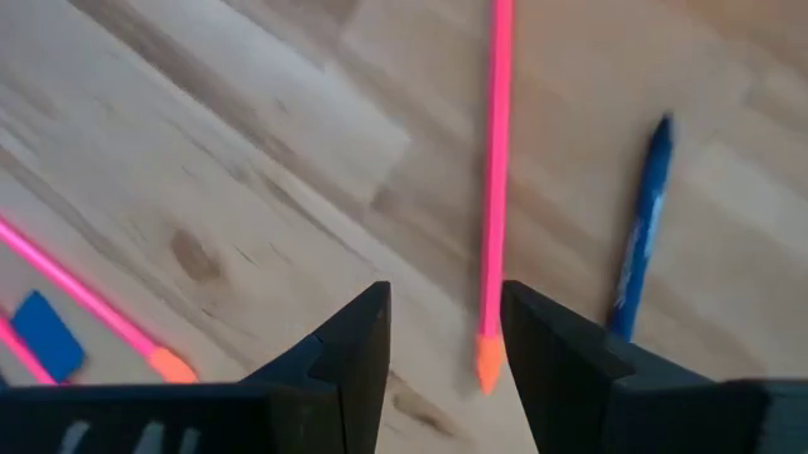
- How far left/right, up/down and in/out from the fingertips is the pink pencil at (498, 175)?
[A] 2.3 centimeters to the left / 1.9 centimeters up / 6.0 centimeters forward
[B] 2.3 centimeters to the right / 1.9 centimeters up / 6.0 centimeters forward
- B
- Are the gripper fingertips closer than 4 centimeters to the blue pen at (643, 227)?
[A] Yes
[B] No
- B
